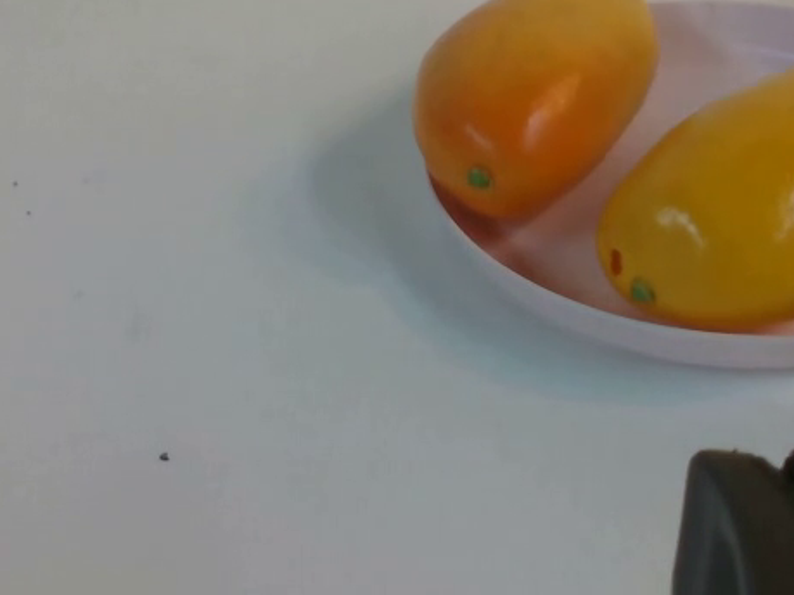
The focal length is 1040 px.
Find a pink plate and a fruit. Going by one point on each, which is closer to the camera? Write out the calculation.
Pink plate: at (722, 47), depth ≈ 39.7 cm
Fruit: at (533, 85), depth ≈ 30.0 cm
Comparison: 30.0 < 39.7
Closer to the camera: fruit
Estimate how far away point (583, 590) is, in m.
0.24
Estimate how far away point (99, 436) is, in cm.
29.3
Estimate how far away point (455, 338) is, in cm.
30.6
